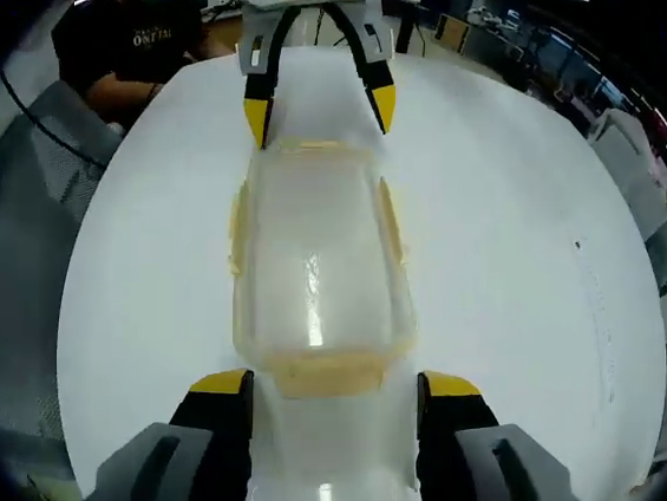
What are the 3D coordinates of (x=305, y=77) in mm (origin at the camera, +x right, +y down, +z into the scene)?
(-40, -255, 301)

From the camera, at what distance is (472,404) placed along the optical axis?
0.222ft

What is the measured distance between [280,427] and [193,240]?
0.468 ft

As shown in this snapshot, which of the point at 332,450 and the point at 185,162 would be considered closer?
the point at 332,450

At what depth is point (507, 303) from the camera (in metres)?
0.16

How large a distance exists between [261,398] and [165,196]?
0.18 metres

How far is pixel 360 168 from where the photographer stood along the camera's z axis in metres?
0.21

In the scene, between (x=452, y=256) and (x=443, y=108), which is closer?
(x=452, y=256)

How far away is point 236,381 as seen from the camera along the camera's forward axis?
90mm

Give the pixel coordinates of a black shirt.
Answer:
(131, 37)

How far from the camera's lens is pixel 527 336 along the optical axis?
149mm

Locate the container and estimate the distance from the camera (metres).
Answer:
[315, 261], 0.165 metres

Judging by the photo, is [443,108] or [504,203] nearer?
[504,203]

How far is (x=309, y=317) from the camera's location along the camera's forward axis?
0.15m

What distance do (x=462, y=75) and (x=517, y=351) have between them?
56.6 cm

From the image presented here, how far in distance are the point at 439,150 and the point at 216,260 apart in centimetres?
23.9

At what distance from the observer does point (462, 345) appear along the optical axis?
14.5 cm

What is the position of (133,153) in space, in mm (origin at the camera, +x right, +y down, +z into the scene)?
(-242, -124, 215)

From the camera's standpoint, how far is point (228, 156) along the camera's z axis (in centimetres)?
20.9
